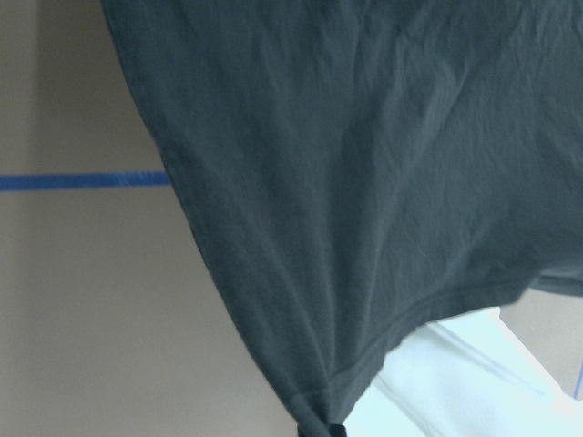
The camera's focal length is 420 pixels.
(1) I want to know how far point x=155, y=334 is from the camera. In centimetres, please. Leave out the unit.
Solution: 33.8
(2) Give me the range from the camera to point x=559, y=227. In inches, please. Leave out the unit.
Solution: 13.8
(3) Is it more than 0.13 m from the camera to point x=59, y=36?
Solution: Yes.
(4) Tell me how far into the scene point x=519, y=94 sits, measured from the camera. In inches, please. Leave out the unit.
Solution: 14.2
